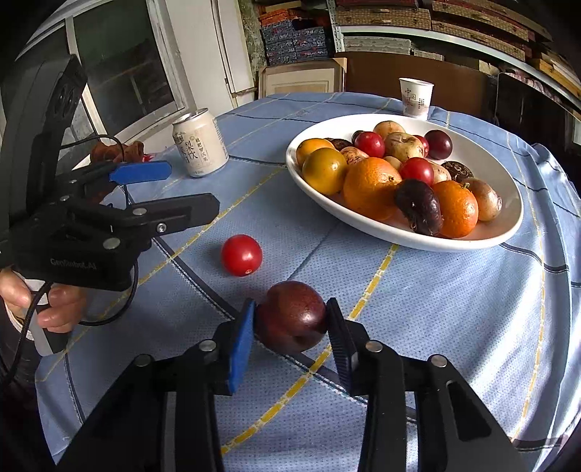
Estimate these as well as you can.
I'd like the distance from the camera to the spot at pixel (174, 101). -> Looking through the camera, the spot at pixel (174, 101) is about 105 centimetres away.
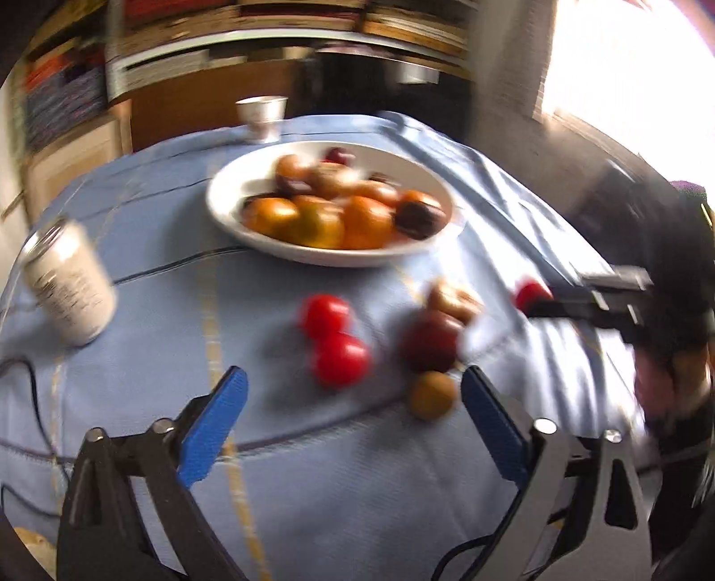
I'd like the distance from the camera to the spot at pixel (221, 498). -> Looking through the camera, the spot at pixel (221, 498) is about 10 centimetres away.
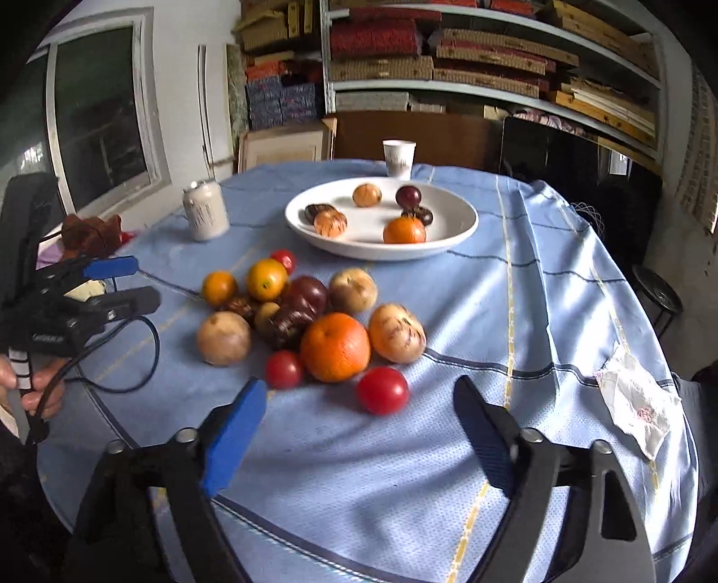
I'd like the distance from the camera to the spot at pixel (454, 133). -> Looking through the camera, the spot at pixel (454, 133) is about 110 centimetres away.
